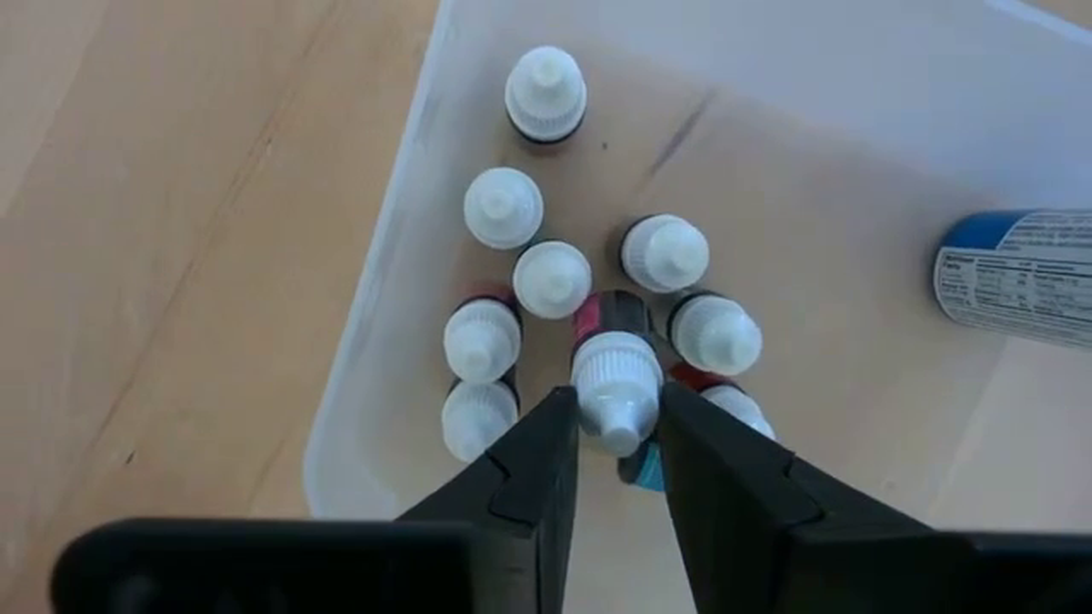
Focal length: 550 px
Along the camera's axes, how far is it from the white-capped dropper bottle @ [714, 335] to the white cap @ [551, 275] in each of left/right, up/down and forward/back?
A: left 3.7 centimeters; up 1.3 centimeters; back 0.9 centimeters B: right 3.7 centimeters; up 1.3 centimeters; back 0.9 centimeters
A: left 3.7 centimeters; up 1.3 centimeters; back 0.9 centimeters
Is the white cap @ [551, 275] too wide for fingers limited to a 0.7 centimeters opening?
A: No B: Yes
B: Yes
